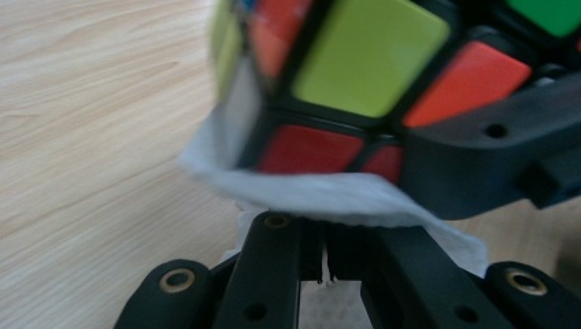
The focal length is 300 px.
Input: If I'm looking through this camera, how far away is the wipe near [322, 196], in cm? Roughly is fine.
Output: It's roughly 8 centimetres from the lens.
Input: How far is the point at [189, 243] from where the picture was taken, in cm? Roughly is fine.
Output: Looks like 14 centimetres.
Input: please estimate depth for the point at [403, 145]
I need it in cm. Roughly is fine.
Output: It's about 8 centimetres away.
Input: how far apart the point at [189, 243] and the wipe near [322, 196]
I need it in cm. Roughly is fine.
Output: roughly 9 centimetres
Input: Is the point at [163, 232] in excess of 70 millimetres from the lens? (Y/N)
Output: Y
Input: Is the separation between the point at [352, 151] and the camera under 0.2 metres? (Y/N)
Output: Y
